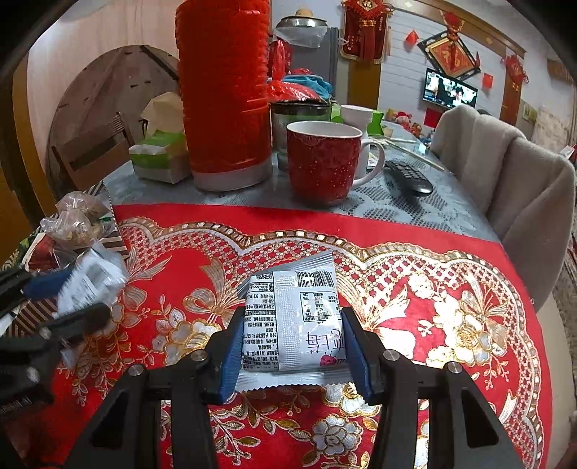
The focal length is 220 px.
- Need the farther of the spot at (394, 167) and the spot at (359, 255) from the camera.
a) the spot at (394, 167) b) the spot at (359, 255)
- a
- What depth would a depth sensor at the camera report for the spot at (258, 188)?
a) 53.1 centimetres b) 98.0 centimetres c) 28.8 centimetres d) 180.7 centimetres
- c
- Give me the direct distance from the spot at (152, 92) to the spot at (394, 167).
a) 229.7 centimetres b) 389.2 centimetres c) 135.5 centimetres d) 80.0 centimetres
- c
